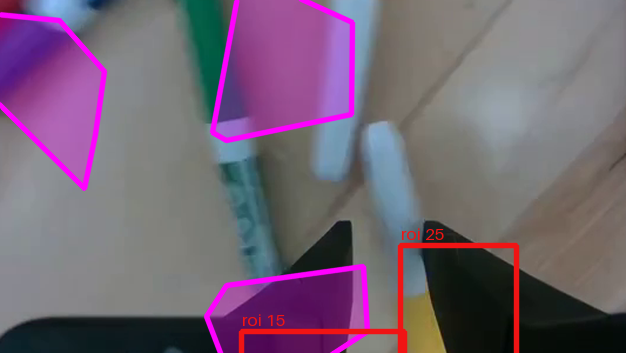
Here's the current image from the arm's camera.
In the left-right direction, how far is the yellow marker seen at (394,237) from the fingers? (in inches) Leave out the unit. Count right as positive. 0.1
